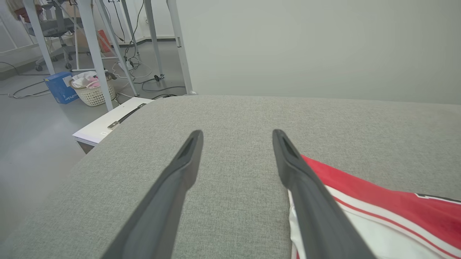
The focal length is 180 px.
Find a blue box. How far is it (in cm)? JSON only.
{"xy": [56, 81], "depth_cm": 123.6}
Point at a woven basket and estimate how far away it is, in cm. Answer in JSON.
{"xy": [90, 95], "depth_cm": 118.3}
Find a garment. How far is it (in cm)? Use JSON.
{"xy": [405, 222], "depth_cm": 16.9}
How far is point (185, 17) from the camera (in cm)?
57.9
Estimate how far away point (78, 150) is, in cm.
90.2
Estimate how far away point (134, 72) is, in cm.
180.9
